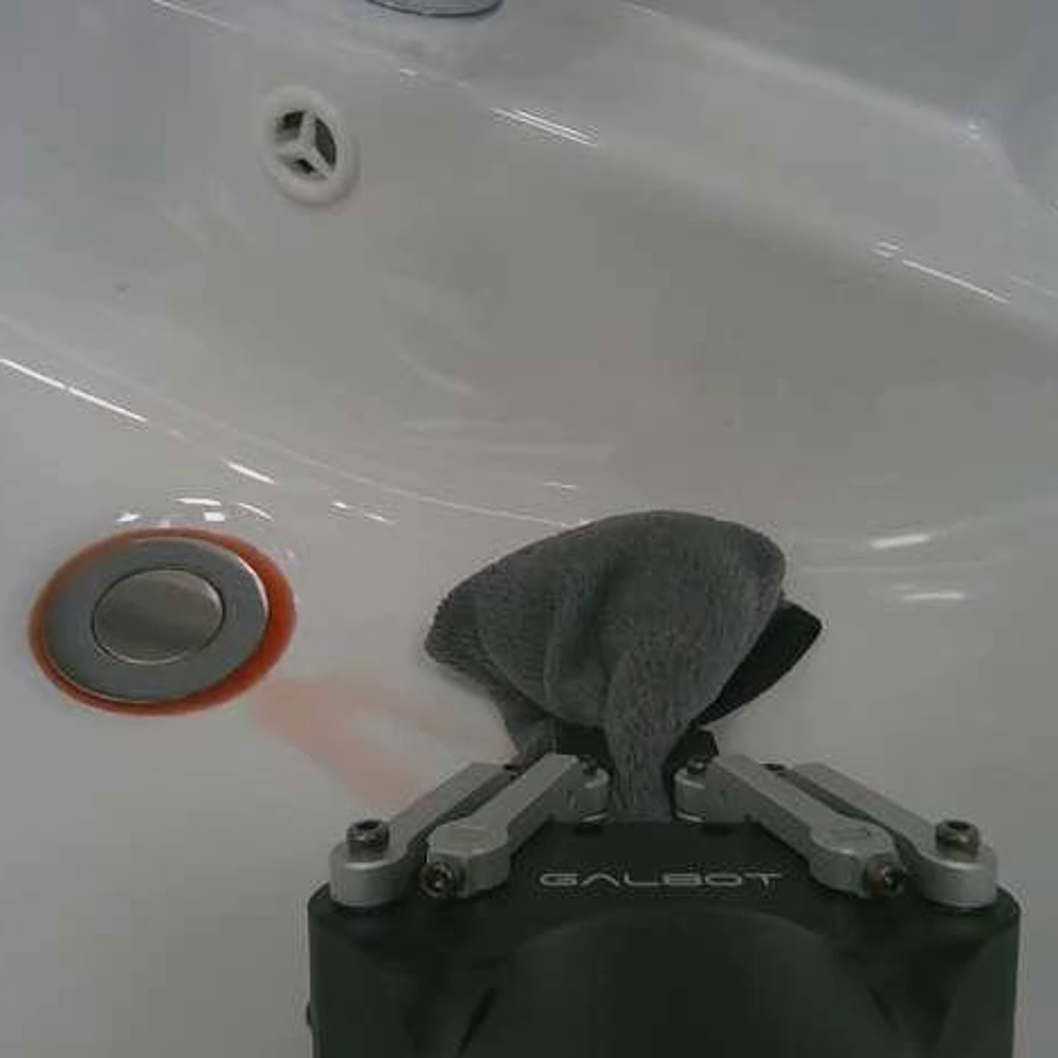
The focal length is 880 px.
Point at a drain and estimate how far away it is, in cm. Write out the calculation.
Location: (158, 618)
Endpoints: (34, 619), (290, 619)
Apparent size = 290 - 34 = 256 px
Physical size ~ 7.1 cm
Distance = focal length * physical size / apparent size = 880 * 7.1 / 256 = 24.4 cm
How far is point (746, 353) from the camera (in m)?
0.231
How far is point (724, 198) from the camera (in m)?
0.220
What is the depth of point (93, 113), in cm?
24.6
